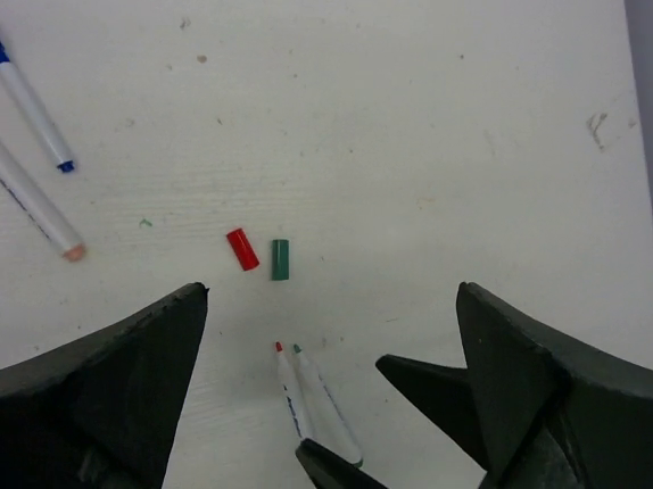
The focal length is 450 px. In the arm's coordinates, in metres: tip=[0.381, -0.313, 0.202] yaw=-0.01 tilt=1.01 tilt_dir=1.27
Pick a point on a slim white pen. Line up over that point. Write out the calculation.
Slim white pen: at (44, 215)
Spot straight below the gripper: (234, 276)
Gap right in the image ≈ -0.117 m
Gap up in the image ≈ 0.039 m
Image right, in the arm's axes = (cos(yaw), sin(yaw)) = (cos(-0.01), sin(-0.01)) = (1.000, -0.010)
Image up, in the arm's axes = (-sin(yaw), cos(yaw)) = (0.010, 1.000)
Move = gap right × image right + gap up × image up = -0.117 × (1.000, -0.010) + 0.039 × (0.010, 1.000) = (-0.117, 0.040) m
New position = tip + move = (0.381, -0.313) + (-0.117, 0.040) = (0.264, -0.273) m
Distance to move = √((-0.117)² + 0.040²) = 0.124 m
Lined up before moving (within 0.02 m)? 0.124 ≥ 0.02, so no
